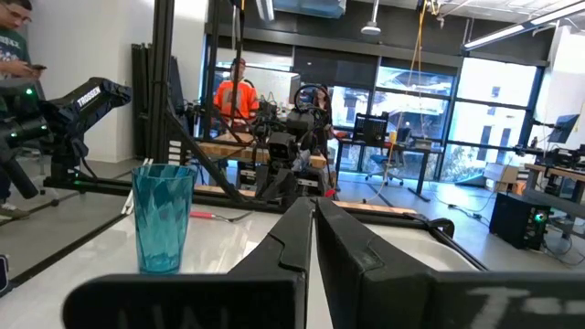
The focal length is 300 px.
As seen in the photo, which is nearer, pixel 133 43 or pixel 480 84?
pixel 133 43

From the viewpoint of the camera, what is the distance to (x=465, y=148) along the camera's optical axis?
5202 mm

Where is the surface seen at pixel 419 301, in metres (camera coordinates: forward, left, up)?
(0.037, -0.016, -0.017)

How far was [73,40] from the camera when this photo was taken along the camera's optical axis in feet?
12.031

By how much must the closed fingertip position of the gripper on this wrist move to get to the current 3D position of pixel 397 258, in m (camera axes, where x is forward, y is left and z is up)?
(-0.046, -0.012, -0.001)

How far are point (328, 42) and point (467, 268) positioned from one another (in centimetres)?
485.5

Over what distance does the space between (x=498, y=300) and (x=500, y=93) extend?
621.5 cm

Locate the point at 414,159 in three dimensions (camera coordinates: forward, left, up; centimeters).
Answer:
(515.6, -213.0, 7.8)

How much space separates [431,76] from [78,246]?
5.518 metres

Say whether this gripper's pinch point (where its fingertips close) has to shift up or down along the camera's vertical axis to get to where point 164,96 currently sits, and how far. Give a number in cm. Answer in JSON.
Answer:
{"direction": "up", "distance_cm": 18.6}

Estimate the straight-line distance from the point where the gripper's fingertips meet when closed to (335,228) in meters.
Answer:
0.031

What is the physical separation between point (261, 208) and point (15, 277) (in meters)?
0.491

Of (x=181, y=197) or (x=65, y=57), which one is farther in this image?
(x=65, y=57)

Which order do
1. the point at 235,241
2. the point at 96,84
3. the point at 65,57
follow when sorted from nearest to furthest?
1. the point at 235,241
2. the point at 96,84
3. the point at 65,57

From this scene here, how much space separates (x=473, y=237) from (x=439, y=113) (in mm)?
2478

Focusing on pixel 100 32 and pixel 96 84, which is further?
pixel 100 32

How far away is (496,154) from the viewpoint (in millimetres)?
5185

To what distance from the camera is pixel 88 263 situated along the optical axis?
0.461 meters

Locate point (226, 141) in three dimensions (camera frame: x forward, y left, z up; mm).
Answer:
(1976, 431, 150)

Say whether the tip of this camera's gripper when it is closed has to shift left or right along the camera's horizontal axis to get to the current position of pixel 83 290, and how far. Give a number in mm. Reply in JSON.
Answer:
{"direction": "left", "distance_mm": 36}

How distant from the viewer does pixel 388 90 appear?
16.639 feet

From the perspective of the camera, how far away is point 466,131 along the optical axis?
16.877 feet

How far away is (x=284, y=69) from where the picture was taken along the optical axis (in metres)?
5.070

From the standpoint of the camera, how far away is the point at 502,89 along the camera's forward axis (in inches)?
196.83

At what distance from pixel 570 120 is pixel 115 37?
5.684m

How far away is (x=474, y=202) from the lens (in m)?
4.563

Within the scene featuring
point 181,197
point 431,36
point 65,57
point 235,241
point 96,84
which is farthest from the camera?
point 431,36
